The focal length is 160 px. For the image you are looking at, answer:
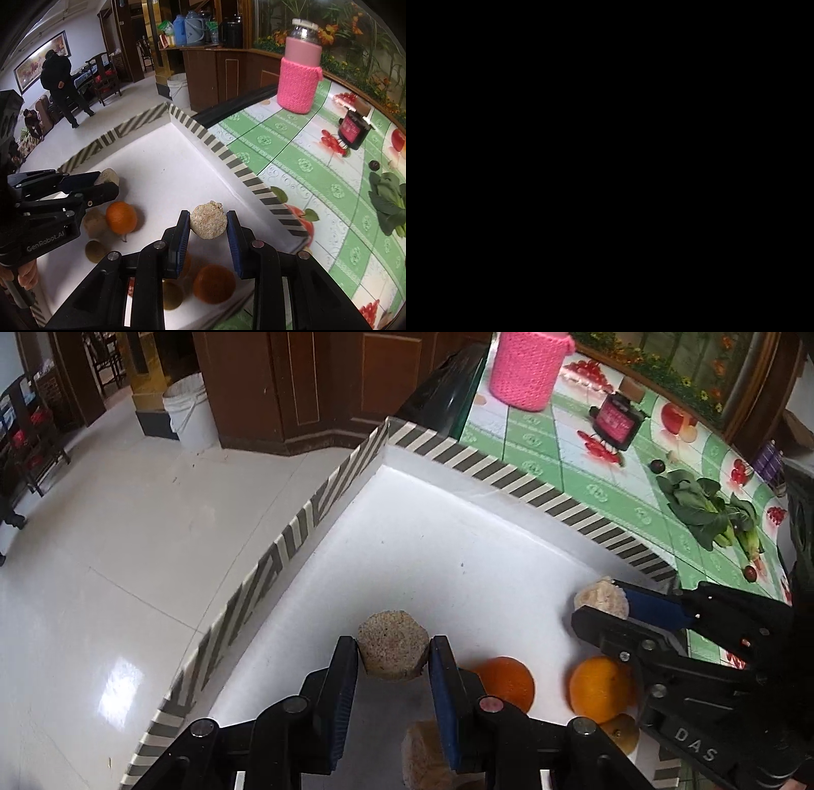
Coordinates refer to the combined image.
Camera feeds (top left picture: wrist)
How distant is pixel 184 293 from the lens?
0.101m

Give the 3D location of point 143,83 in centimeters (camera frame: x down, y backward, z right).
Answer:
(-182.1, -255.3, -126.7)

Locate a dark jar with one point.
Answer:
(354,131)

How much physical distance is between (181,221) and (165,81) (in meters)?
2.066

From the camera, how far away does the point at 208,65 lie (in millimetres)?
1053

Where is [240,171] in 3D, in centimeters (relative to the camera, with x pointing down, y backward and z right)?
(-0.3, -13.6, 2.9)

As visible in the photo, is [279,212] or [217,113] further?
[217,113]

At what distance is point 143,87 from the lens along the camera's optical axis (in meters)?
2.397

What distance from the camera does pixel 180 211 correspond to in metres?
0.144

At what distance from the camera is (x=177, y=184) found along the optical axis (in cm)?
16.1

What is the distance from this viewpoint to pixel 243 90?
1200mm

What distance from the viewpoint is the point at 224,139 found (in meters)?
0.211

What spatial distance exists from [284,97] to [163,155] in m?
0.242

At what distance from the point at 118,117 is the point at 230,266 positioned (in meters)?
2.244

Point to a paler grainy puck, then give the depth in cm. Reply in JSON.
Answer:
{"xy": [208, 221], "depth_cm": 11.1}

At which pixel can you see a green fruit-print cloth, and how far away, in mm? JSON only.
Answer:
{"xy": [291, 152], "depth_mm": 192}

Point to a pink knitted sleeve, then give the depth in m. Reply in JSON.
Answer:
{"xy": [299, 76], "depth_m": 0.190}

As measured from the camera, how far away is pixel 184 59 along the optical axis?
1170mm

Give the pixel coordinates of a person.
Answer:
(61, 84)

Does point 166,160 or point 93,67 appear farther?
point 93,67

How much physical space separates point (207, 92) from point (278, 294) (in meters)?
1.493

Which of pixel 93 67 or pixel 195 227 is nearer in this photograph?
pixel 195 227
